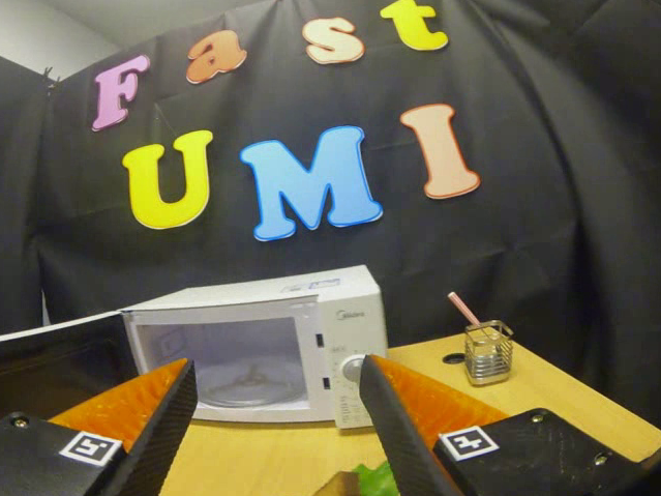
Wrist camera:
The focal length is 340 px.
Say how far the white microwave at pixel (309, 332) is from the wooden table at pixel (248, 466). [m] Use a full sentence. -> Going straight from the white microwave at pixel (309, 332) to the wooden table at pixel (248, 466) covers 0.232 metres.
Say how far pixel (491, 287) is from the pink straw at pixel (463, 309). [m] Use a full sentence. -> Going straight from pixel (491, 287) to the pink straw at pixel (463, 309) covers 0.269 metres.
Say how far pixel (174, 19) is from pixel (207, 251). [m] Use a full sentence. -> Going straight from pixel (174, 19) to pixel (207, 251) covers 2.323 metres.
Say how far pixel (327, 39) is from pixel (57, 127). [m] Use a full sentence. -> Going straight from pixel (327, 39) to pixel (57, 127) covers 1.095 metres.
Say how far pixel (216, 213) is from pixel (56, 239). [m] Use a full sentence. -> Going straight from pixel (216, 213) to pixel (56, 239) covers 0.664 metres.
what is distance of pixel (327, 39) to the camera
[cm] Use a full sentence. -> Measured from the camera, pixel (327, 39) is 85.9 centimetres away.
